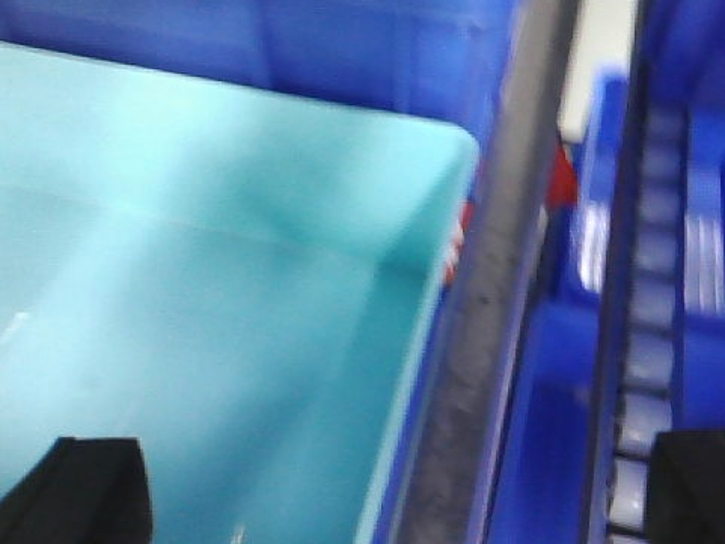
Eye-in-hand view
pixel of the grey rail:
(x=484, y=351)
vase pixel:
No vase in this image.
